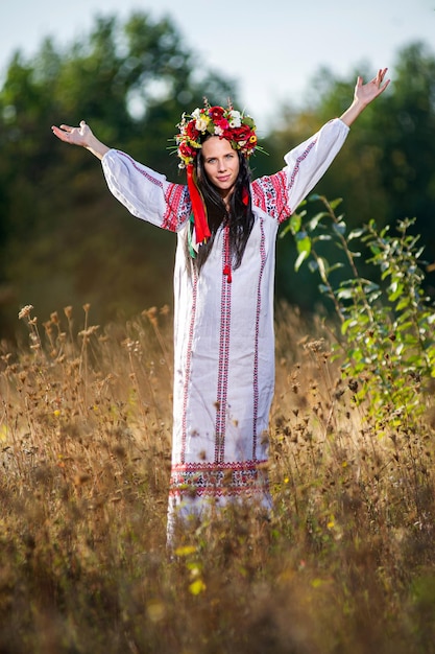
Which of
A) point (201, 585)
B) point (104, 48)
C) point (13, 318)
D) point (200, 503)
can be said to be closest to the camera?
point (201, 585)

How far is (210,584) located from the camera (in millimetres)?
5934

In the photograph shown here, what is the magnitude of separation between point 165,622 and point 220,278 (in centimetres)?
241

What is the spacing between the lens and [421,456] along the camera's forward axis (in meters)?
9.11

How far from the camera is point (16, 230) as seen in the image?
3981cm

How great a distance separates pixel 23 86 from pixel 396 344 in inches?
1346

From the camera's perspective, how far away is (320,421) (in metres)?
8.70

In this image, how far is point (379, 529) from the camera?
296 inches

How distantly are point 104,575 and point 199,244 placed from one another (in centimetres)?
179

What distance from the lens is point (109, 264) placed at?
38437 millimetres

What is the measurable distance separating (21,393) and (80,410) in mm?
313

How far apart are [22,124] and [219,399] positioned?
34.9m

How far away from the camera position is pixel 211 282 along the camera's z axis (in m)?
8.02

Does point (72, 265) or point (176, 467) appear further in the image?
point (72, 265)

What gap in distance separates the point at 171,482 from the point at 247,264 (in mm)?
948

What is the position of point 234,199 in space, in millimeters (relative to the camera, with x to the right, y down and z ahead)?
(69, -530, 8133)

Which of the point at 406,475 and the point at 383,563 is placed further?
the point at 406,475

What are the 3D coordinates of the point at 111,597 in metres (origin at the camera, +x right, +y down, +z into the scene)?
(-0.35, 0.88, 6.38)

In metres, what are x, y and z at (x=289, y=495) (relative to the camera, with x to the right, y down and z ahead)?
(0.31, 0.72, 8.42)

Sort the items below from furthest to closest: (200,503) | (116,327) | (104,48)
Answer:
(104,48), (116,327), (200,503)

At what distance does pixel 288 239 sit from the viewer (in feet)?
151

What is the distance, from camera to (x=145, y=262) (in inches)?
1517

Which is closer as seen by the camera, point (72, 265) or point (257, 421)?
point (257, 421)
